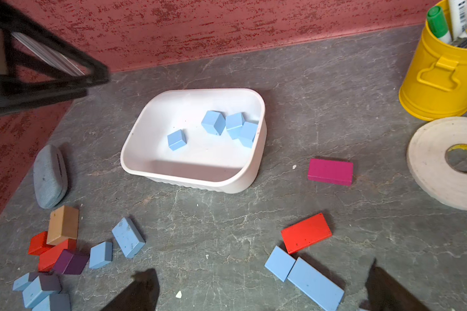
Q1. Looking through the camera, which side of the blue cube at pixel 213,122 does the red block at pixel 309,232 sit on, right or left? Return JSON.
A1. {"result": "right"}

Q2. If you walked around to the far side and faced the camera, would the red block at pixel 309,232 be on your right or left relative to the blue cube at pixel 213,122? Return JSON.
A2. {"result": "left"}

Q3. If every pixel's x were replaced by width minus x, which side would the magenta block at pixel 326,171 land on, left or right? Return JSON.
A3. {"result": "left"}

